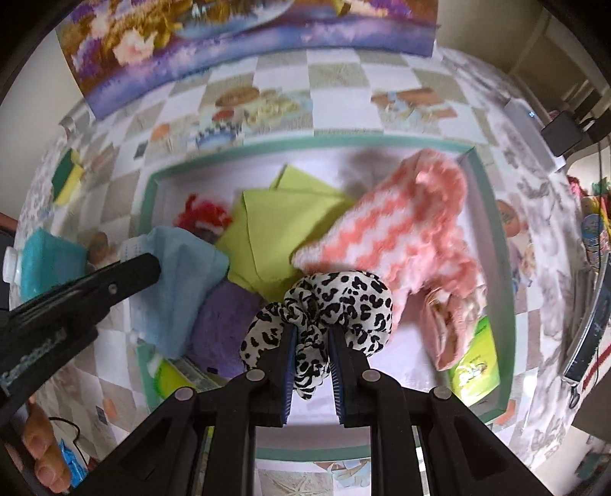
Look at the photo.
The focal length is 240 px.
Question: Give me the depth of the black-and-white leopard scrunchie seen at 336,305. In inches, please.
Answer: About 4.6 inches

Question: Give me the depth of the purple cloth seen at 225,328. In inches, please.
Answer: About 5.3 inches

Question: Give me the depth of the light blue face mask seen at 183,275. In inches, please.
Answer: About 5.0 inches

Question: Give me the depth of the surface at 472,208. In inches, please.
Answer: About 6.5 inches

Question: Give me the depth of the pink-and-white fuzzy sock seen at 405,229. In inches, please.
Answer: About 4.8 inches

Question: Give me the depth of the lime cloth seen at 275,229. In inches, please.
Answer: About 5.6 inches

